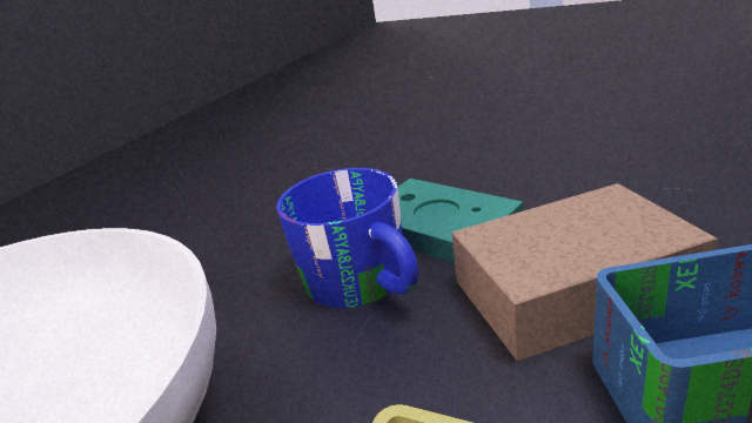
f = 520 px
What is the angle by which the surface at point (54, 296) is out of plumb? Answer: 35°
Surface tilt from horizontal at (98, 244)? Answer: 86°
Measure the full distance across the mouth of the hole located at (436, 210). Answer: 3.4 cm
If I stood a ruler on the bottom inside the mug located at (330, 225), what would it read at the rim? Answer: 5.9 cm
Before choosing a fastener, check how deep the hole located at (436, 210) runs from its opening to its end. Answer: 0.3 cm
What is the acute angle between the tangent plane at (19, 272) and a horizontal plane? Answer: 81°
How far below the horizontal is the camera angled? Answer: 28°
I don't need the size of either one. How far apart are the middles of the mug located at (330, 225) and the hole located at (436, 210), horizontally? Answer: 7.7 cm
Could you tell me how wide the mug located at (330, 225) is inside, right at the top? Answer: 7.2 cm
